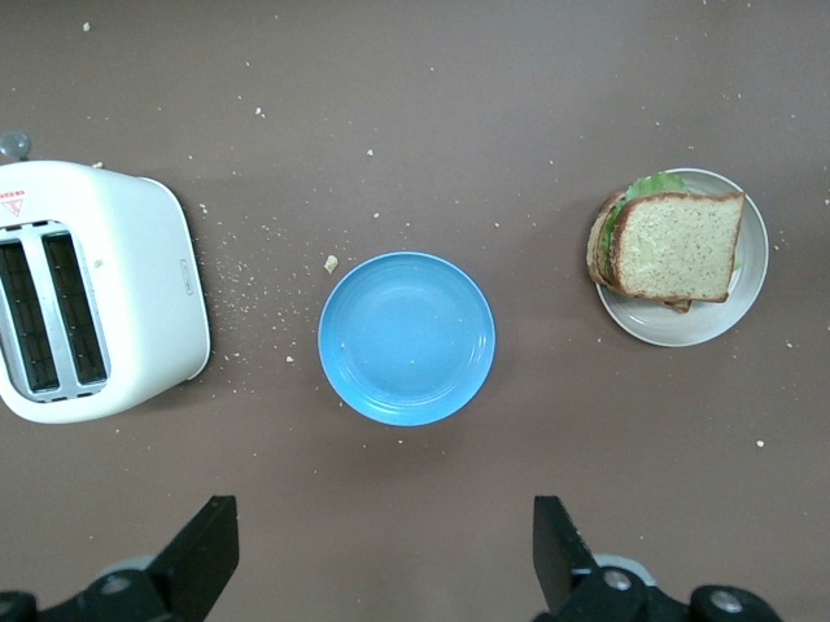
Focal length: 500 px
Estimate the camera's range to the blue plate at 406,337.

22.9 inches

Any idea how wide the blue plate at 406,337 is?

7.9 inches

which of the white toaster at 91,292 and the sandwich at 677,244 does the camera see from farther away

the sandwich

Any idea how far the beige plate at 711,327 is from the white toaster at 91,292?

24.8 inches

